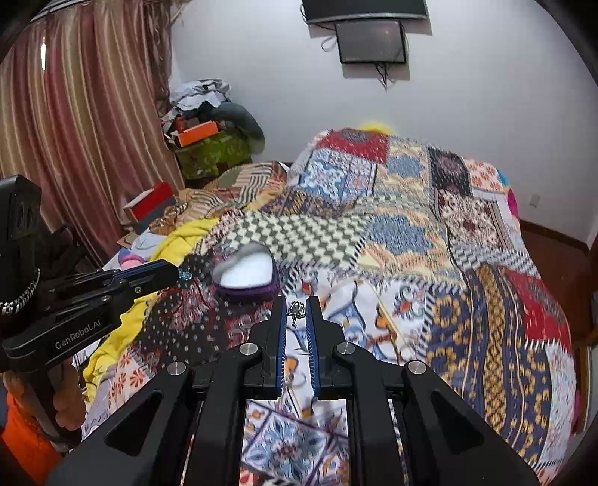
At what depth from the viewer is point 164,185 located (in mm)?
1110

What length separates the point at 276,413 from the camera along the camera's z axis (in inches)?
7.54

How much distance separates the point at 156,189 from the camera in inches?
42.25

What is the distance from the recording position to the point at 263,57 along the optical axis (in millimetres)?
1212

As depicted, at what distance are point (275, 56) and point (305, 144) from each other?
719 mm

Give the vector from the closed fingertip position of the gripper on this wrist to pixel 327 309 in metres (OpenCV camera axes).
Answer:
(0.045, 0.044, 0.157)

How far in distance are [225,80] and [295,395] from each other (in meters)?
2.005

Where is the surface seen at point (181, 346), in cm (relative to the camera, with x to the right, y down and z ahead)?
(-14.7, 13.4, 26.5)

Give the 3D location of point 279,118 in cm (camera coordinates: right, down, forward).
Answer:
(-8.6, -95.0, 151.7)

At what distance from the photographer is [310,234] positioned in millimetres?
388

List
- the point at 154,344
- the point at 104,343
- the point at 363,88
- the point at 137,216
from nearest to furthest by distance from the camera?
the point at 154,344, the point at 104,343, the point at 137,216, the point at 363,88

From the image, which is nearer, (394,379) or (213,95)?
(394,379)

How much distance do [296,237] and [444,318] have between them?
0.865ft

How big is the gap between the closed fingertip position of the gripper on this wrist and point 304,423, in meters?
0.148

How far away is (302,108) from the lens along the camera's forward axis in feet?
4.582

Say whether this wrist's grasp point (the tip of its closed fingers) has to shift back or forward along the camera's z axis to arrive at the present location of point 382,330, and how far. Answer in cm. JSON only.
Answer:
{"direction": "forward", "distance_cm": 12.1}

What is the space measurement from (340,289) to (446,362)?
16.4cm

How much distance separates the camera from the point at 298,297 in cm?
31.6

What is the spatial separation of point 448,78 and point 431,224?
46.56 inches

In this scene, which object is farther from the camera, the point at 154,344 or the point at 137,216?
the point at 137,216

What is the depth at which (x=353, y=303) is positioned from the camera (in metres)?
0.276

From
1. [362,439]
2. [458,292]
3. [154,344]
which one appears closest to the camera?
[362,439]

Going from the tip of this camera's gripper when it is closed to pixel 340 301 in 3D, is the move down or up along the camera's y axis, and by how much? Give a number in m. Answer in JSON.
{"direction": "down", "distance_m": 0.032}

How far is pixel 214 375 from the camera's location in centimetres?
6.3

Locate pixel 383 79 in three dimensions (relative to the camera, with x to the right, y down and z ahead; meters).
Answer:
(0.552, -1.003, 1.031)

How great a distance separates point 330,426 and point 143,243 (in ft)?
2.829

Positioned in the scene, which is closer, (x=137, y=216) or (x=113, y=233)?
(x=137, y=216)
